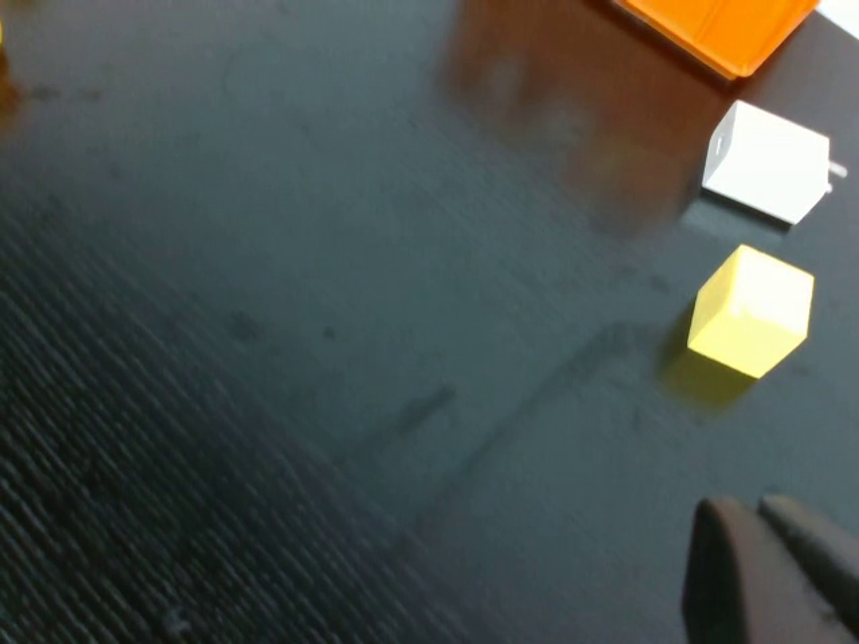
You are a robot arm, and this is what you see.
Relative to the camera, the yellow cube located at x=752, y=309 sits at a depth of 34 centimetres.
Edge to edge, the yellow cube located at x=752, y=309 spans 5 centimetres.
